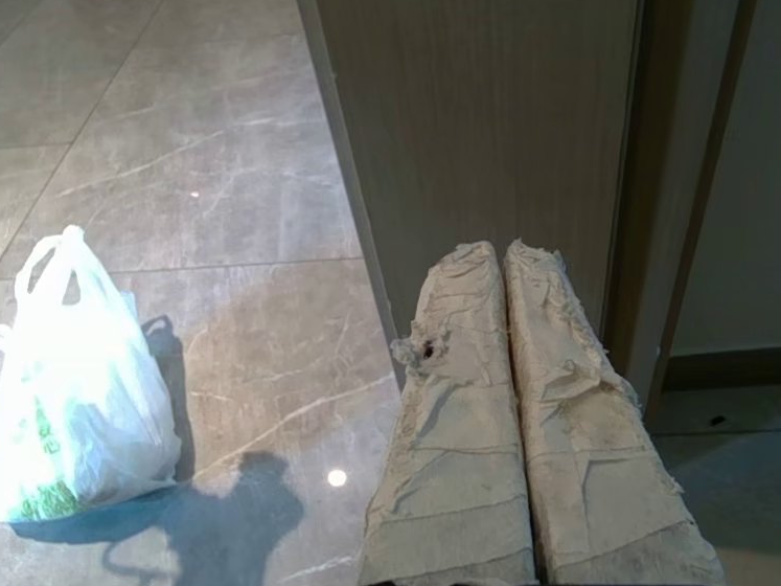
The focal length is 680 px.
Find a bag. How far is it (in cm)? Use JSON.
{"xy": [72, 397], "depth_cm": 77.6}
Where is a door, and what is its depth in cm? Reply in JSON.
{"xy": [482, 82], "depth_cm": 41.2}
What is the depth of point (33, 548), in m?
0.863
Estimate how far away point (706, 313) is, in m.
0.810
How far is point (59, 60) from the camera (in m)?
1.717
